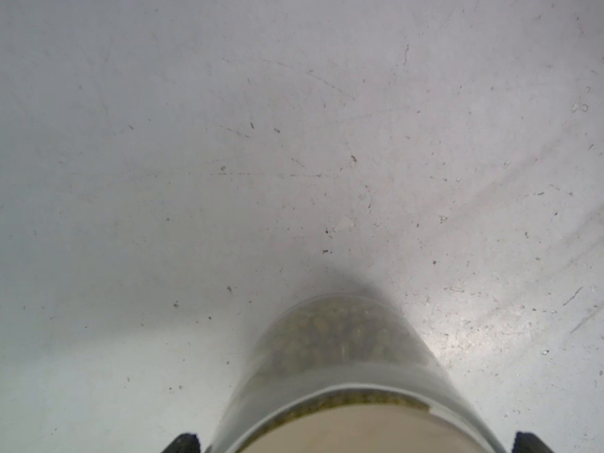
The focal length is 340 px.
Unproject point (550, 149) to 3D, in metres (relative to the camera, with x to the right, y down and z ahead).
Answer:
(0.117, -0.034, 0.150)

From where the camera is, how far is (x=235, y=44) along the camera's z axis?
0.489 feet

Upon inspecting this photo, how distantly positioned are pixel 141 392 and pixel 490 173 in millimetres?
183

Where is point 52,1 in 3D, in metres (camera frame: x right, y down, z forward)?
(-0.090, -0.077, 0.148)

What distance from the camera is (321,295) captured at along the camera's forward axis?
0.155m

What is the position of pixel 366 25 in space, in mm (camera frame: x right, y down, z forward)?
(28, -78, 147)

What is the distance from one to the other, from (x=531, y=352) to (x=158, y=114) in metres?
0.201

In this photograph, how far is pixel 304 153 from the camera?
151mm

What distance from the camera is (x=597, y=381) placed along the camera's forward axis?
160 mm

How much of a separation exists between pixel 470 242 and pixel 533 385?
0.082m

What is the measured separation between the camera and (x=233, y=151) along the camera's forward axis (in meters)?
0.152

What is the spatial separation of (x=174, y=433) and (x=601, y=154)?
0.776ft

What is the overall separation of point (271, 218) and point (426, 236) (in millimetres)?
70

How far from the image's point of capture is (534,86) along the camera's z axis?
0.486 ft

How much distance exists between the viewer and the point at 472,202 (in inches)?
5.95

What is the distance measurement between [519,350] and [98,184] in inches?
8.06

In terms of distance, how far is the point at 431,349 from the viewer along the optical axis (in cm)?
15.7

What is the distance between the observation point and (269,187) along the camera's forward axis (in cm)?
15.2
